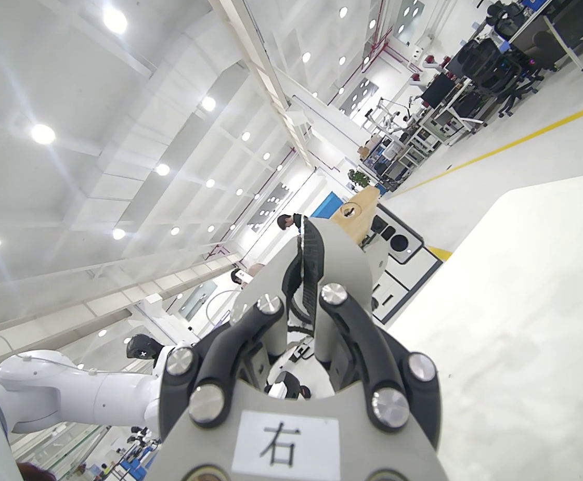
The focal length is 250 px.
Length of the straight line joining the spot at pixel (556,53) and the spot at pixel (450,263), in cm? Just about 392.3 centimetres.
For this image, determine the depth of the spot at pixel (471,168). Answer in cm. Looks like 305.7 centimetres.
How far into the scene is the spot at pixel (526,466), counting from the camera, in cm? It's roughly 17.6 centimetres from the lens.
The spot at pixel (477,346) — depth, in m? About 0.308 metres.
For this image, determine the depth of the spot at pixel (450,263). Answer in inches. 19.7 inches or so.
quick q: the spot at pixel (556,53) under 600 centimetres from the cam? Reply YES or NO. YES
